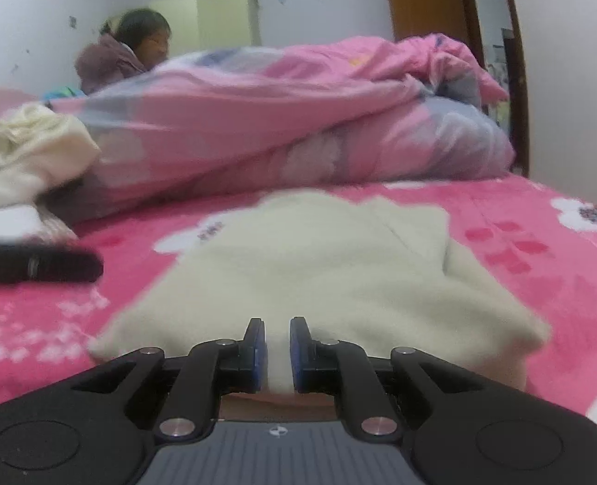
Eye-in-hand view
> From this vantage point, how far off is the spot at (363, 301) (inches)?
About 5.8 inches.
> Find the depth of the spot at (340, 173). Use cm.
Somewhere near 69.5 centimetres.
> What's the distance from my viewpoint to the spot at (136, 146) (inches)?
Somewhere near 22.0 inches.
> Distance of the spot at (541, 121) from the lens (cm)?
145.5 centimetres from the camera.
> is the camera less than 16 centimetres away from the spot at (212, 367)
yes
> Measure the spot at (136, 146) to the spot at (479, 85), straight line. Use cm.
About 87.1 centimetres.
